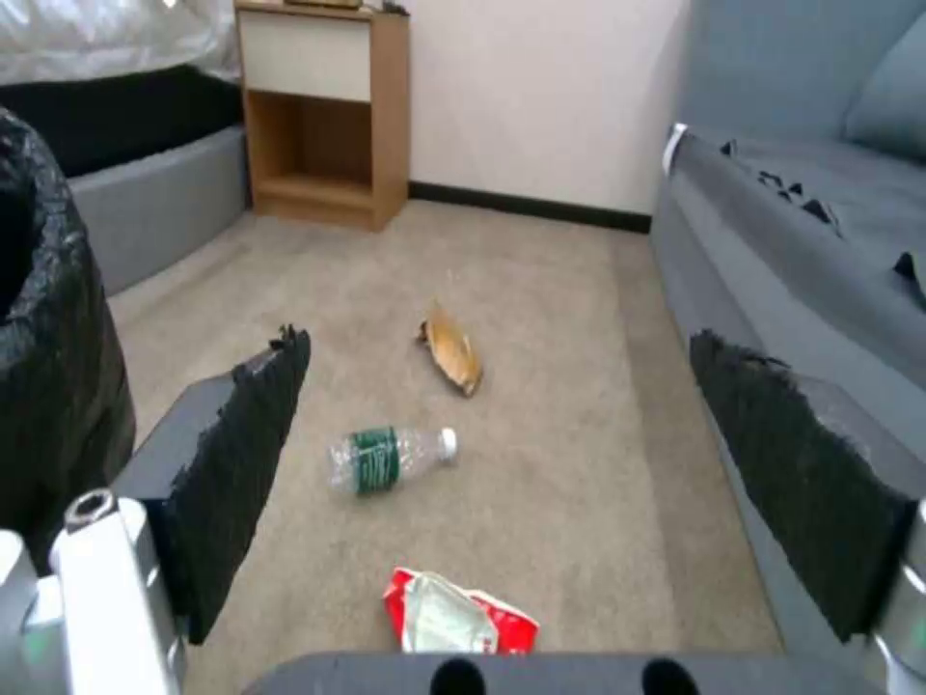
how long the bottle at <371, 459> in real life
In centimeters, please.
17.7 centimeters
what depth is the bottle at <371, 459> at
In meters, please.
0.612 meters
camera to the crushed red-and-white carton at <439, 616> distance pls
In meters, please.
0.463 meters
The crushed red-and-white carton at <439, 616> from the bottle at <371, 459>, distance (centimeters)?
19.8 centimeters
